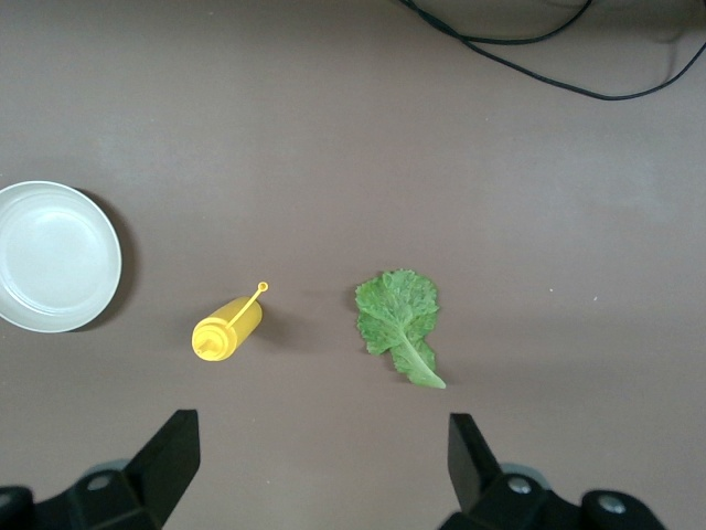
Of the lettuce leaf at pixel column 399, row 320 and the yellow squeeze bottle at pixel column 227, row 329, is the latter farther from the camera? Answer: No.
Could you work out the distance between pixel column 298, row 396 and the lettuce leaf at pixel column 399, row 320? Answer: 7 in.
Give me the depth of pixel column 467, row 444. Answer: 5 in.
